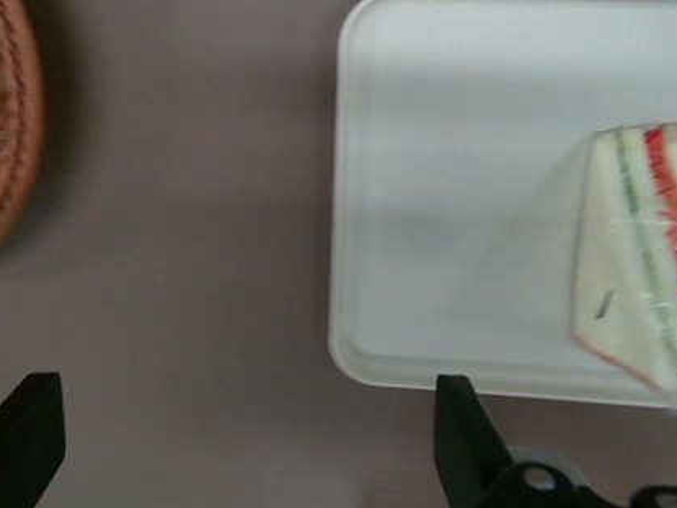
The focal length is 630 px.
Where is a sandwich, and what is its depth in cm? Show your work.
Location: (651, 262)
Endpoints: (612, 129), (666, 396)
Apparent size = √((666 - 612)² + (396 - 129)²) = 272 px
Real size ≈ 15.0 cm
Depth = focal length × real size / apparent size = 630 × 15.0 / 272 = 34.7 cm
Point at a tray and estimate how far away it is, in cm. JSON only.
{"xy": [460, 188], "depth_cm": 39.6}
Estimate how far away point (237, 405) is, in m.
0.47
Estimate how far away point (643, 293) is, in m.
0.32
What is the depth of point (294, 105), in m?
0.39
